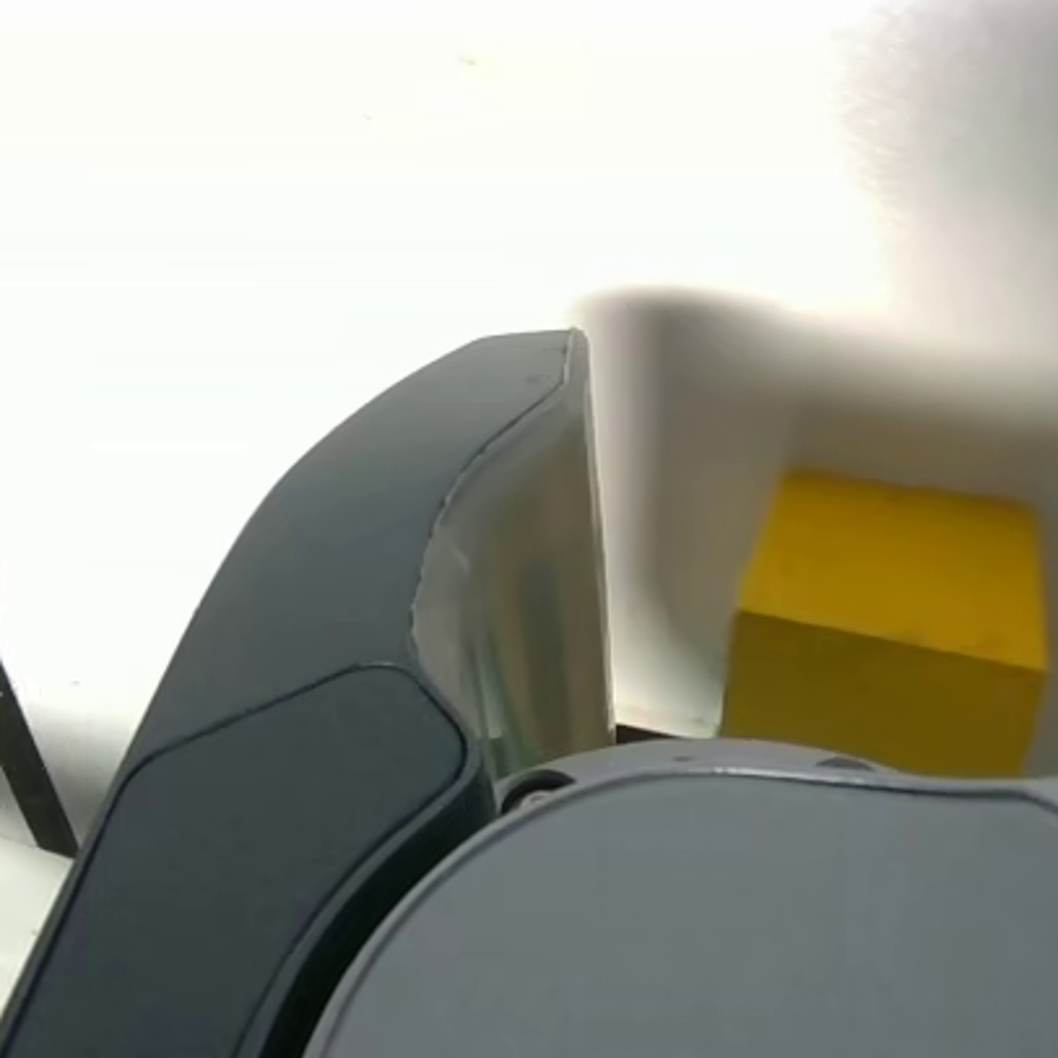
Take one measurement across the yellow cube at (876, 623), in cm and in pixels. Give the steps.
Actual span ≈ 3.9 cm
Opposite edges: (740, 603), (1046, 648)
Span in the image = √((1046 − 740)² + (648 − 603)²) = 309 px
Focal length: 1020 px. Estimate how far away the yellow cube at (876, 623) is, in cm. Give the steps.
Depth = focal length × actual span / span in the image = 1020 × 3.9 / 309 = 12.9 cm
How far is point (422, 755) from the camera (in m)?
0.068
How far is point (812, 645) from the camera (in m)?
0.134
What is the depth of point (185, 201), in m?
0.187
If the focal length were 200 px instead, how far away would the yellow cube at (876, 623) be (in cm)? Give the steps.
Depth = focal length × actual span / span in the image = 200 × 3.9 / 309 = 2.5 cm
